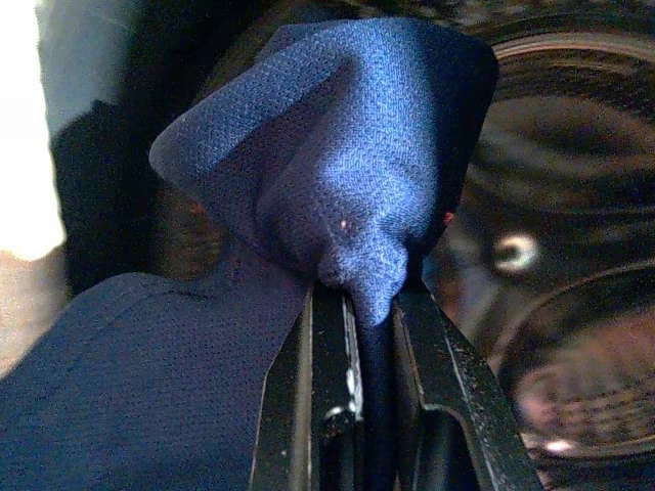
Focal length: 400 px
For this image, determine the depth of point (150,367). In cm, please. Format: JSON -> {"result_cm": 13.4}
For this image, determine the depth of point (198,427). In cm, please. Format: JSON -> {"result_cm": 12.6}
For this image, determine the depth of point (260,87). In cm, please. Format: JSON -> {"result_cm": 10.7}
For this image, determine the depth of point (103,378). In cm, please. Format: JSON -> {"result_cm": 13.7}
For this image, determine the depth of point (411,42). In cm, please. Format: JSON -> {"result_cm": 10.4}
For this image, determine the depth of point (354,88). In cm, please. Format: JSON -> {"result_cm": 9.9}
